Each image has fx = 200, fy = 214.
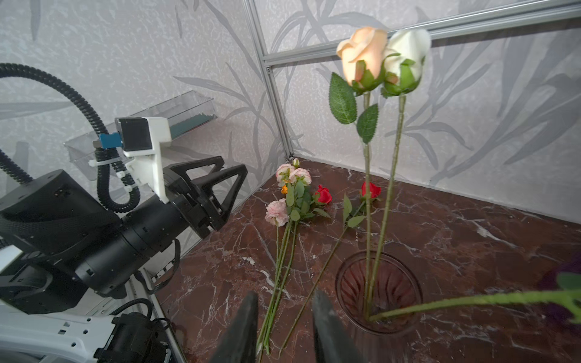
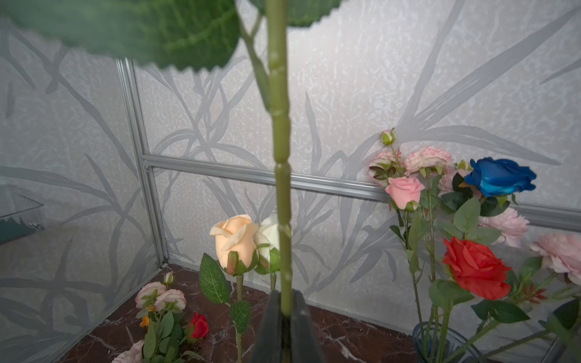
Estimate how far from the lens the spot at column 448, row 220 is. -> The camera sees the spot at column 448, row 220 at a depth of 36.3cm.
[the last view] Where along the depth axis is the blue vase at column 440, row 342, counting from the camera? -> The estimated depth of the blue vase at column 440, row 342 from the camera is 34.4cm.
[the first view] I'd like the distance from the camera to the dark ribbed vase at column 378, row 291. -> The z-distance from the camera to the dark ribbed vase at column 378, row 291 is 28.9cm.
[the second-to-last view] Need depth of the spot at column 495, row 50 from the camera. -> Looking through the camera, the spot at column 495, row 50 is about 40.3cm away.
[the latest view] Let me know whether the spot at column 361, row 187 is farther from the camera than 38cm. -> yes
